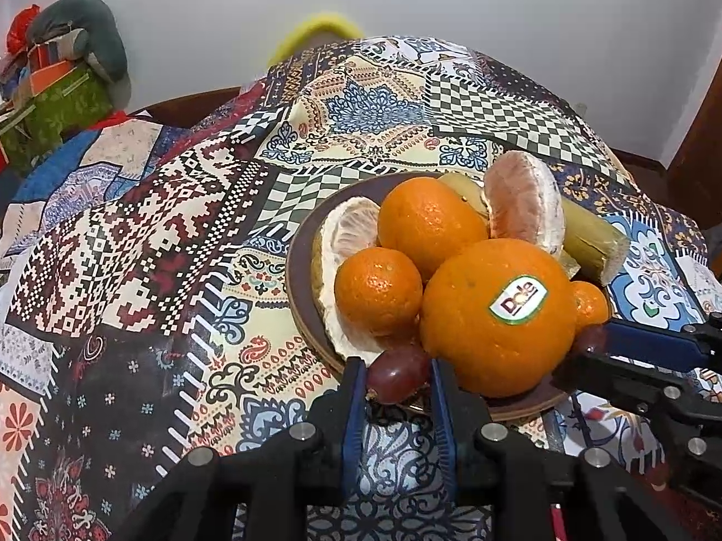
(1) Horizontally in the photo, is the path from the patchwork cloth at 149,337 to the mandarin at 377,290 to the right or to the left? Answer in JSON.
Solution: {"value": "right"}
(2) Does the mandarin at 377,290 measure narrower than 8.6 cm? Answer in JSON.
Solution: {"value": true}
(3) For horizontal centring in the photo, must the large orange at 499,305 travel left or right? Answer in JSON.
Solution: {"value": "left"}
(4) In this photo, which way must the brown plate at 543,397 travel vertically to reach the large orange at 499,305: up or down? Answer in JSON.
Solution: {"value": "up"}
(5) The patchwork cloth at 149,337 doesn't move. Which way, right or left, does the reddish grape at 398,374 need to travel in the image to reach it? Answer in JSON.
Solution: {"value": "left"}
